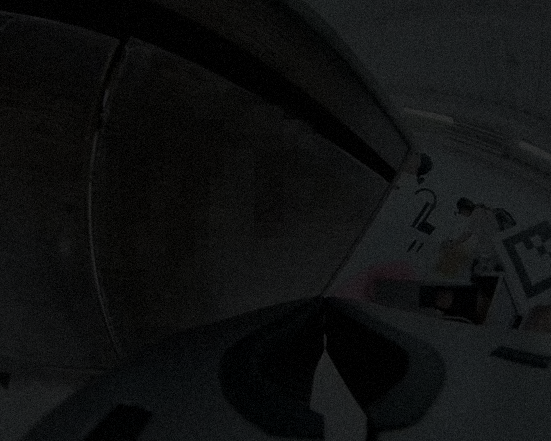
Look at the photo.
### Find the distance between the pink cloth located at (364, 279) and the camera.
183 mm

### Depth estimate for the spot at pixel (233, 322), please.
83 mm

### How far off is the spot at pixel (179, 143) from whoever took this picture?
136 mm

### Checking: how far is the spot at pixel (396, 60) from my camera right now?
2033 mm

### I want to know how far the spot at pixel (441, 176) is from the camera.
2844 mm

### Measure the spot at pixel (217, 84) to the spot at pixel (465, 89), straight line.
3725 mm

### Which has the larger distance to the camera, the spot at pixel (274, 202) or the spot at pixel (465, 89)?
the spot at pixel (465, 89)

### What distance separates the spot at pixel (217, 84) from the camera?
123 mm

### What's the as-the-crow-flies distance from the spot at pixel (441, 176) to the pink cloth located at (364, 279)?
4386 mm

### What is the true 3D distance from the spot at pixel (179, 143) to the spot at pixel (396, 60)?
3798 mm

